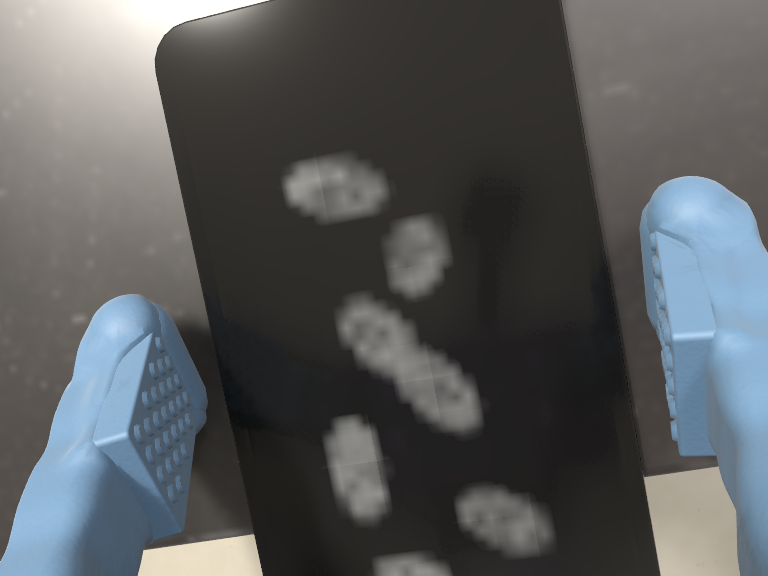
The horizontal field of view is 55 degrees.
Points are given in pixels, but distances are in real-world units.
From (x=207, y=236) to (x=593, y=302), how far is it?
0.074 m

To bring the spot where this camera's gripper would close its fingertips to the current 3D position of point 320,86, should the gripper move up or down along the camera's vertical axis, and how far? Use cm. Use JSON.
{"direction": "up", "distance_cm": 4.1}

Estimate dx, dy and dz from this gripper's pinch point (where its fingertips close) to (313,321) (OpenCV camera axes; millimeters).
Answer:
(-18, 3, 5)

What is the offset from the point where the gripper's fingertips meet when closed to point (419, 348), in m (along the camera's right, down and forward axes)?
(0.003, 0.008, 0.003)

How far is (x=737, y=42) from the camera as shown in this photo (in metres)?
0.129

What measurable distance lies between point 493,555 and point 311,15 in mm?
108

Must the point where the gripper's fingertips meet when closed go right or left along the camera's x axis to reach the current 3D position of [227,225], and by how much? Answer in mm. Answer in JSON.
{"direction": "left", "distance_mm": 34}

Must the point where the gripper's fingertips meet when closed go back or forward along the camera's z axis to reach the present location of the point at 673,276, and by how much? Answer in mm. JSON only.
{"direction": "back", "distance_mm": 32}

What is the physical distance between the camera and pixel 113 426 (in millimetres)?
107

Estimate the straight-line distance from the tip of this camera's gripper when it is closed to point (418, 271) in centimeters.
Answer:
0.7

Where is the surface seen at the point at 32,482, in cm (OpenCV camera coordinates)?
(-4.9, 2.7, 10.2)

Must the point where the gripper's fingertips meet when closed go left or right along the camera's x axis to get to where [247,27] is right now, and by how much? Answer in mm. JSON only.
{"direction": "left", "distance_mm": 30}

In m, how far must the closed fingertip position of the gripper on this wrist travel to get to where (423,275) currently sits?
0.007

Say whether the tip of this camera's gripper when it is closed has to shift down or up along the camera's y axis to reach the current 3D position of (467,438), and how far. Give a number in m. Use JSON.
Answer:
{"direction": "down", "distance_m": 0.025}

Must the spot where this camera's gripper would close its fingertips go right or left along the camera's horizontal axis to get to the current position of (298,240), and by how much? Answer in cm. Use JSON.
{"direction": "left", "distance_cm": 2.0}

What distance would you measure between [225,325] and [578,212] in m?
0.071

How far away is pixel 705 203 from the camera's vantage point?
0.367 ft

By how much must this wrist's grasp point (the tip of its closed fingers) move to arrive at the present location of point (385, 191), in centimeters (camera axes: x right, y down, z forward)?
(-0.4, -2.2, 0.1)

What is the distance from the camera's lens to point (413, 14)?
13.3 centimetres

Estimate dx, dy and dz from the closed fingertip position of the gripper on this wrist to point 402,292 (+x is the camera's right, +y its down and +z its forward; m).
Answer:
(0.000, -0.003, 0.002)
